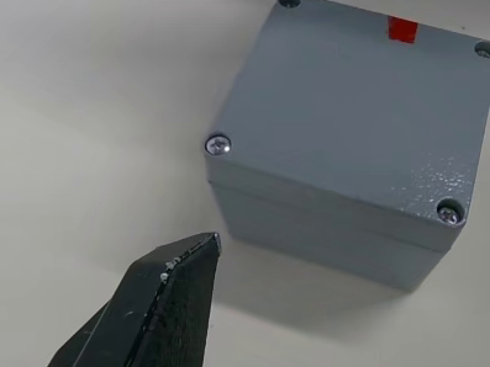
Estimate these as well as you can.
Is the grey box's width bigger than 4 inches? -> no
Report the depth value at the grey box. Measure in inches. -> It's 5.6 inches away.
